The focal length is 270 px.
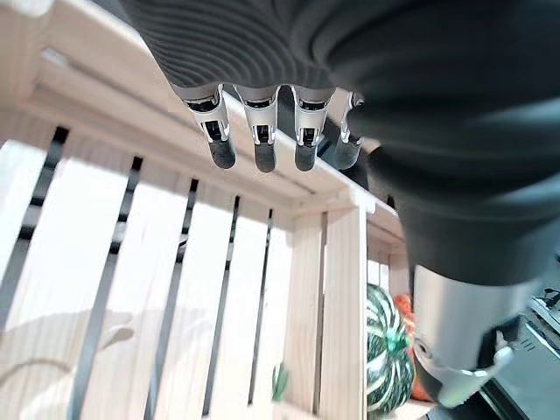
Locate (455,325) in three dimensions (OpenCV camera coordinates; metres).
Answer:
(0.064, 0.037, 0.102)

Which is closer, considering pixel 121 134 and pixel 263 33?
pixel 263 33

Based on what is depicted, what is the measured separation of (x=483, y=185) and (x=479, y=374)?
120 mm

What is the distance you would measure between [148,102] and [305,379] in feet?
1.415

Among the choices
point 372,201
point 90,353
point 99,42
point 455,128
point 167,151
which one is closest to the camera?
point 455,128

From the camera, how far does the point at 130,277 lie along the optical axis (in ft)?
1.078

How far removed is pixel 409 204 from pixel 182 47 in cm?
7.3

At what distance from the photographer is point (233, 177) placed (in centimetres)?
43.6

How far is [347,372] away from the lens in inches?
15.33

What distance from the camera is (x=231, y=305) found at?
16.81 inches

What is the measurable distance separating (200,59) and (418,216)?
0.245 feet

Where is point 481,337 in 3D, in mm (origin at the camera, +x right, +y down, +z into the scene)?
(75, 42, 103)

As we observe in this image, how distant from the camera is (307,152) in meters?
0.173

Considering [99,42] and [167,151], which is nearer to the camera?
[99,42]

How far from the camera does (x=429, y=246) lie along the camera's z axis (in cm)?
8.2

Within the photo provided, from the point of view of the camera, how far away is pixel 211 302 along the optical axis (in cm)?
40.3

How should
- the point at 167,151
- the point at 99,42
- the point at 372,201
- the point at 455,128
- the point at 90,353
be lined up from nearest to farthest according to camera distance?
the point at 455,128
the point at 99,42
the point at 90,353
the point at 167,151
the point at 372,201

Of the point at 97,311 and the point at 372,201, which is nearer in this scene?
the point at 97,311

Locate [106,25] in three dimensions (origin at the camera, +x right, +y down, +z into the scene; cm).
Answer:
(-14.6, -16.4, 22.1)

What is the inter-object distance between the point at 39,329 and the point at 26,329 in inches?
0.40

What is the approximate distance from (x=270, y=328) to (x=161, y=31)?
459mm

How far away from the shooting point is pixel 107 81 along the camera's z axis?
272 millimetres

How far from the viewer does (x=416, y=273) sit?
3.83 inches
